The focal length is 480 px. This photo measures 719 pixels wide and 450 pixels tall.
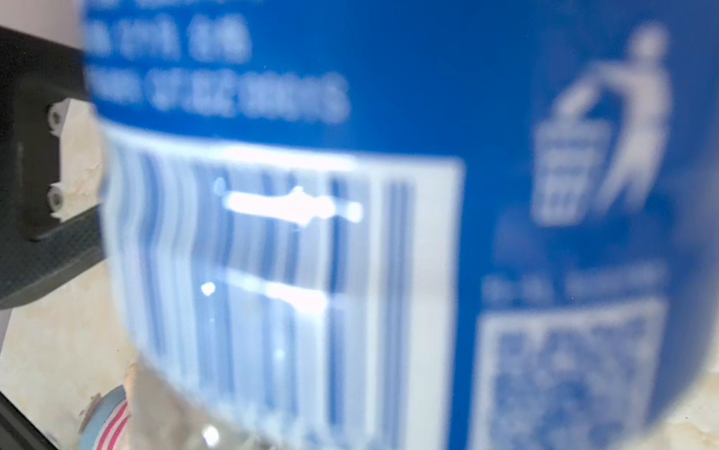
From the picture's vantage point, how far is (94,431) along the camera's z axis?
1.300 ft

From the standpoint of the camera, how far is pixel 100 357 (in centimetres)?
51.3

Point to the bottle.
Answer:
(411,115)

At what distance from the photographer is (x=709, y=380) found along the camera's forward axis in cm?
25.3

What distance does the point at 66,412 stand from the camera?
533mm
